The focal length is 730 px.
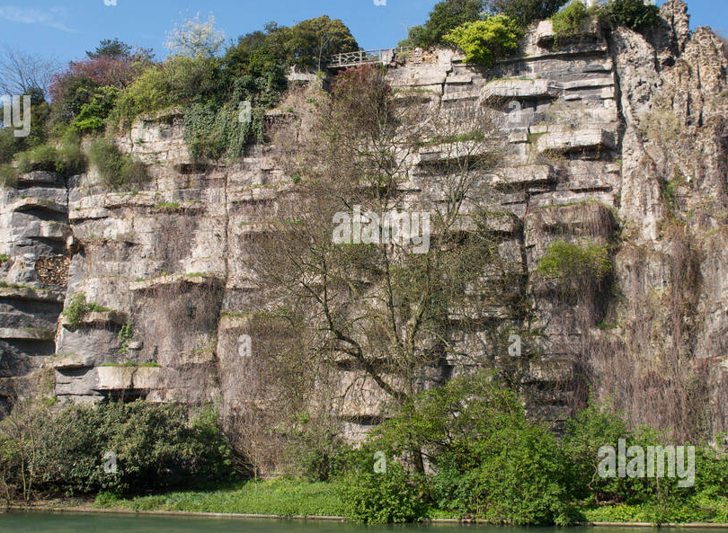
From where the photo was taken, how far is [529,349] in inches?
923

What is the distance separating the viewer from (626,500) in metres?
18.8

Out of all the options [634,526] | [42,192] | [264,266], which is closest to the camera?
[634,526]

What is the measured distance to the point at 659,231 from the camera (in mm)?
24327

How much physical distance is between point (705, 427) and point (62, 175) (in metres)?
27.2

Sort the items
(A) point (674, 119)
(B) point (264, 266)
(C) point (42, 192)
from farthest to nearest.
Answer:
(C) point (42, 192)
(A) point (674, 119)
(B) point (264, 266)

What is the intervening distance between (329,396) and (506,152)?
10945mm

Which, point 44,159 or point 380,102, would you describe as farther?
point 44,159

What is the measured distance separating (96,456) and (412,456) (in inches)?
380

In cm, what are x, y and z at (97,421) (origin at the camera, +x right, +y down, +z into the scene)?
(-827, 481, 2284)

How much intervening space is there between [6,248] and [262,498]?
1664 cm

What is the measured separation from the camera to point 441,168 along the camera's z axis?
2597 centimetres

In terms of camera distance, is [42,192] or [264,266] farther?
[42,192]

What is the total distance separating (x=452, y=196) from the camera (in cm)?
2280

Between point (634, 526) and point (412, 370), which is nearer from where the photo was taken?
point (634, 526)

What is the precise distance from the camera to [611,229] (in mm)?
24815

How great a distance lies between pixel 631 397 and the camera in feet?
71.5

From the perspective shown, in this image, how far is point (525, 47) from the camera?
97.6 ft

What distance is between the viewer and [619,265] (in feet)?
78.4

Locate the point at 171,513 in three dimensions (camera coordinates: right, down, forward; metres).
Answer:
(-5.54, 7.12, 21.09)

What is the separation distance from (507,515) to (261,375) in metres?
11.0

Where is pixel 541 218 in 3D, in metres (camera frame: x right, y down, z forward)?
(6.11, -1.64, 24.95)

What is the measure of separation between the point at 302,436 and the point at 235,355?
454cm
